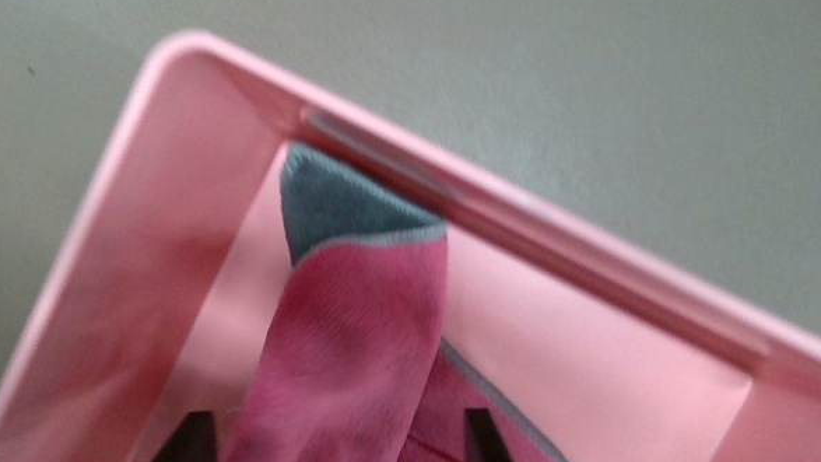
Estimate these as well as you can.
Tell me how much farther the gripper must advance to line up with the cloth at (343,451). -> Approx. 2.0 cm.
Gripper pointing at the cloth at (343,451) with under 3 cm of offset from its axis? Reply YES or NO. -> YES.
